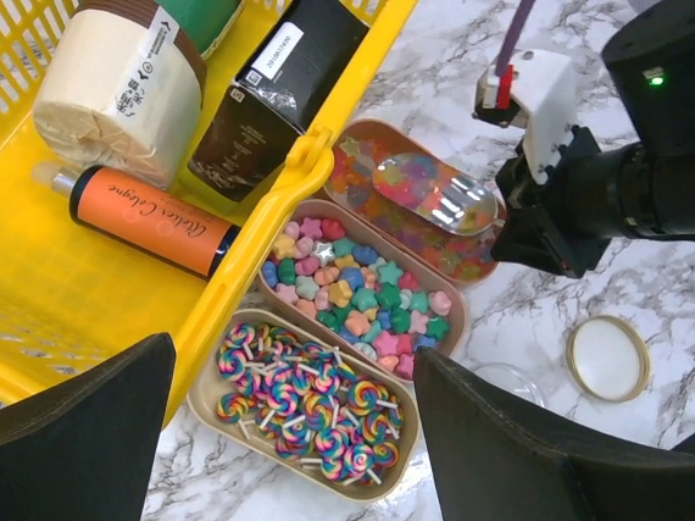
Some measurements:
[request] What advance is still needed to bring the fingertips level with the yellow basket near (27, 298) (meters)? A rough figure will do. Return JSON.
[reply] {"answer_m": 0.18}
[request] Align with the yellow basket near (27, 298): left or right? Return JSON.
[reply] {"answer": "left"}
